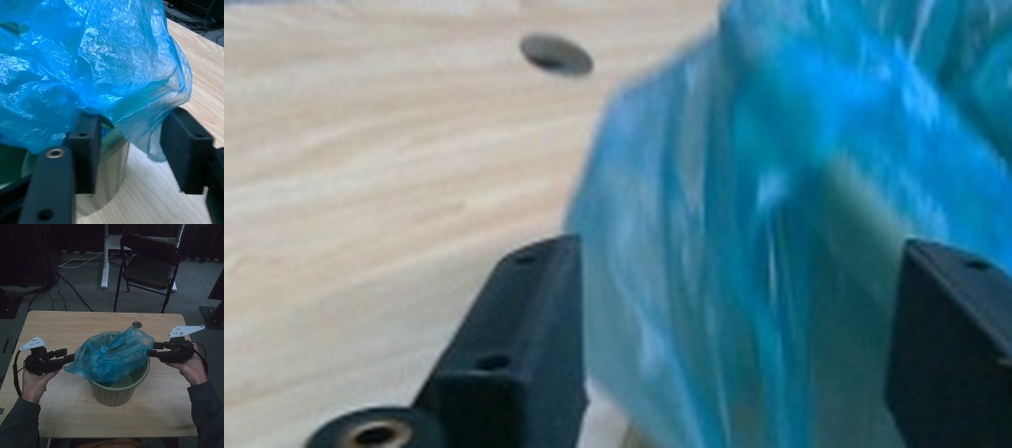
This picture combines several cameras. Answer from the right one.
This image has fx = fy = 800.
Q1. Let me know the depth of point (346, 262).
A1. Estimated at 13.9 inches.

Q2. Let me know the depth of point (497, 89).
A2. Estimated at 19.2 inches.

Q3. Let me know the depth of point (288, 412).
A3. Estimated at 11.5 inches.

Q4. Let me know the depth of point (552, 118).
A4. Estimated at 19.0 inches.

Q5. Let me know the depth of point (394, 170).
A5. Estimated at 16.0 inches.

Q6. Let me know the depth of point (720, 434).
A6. Estimated at 6.2 inches.

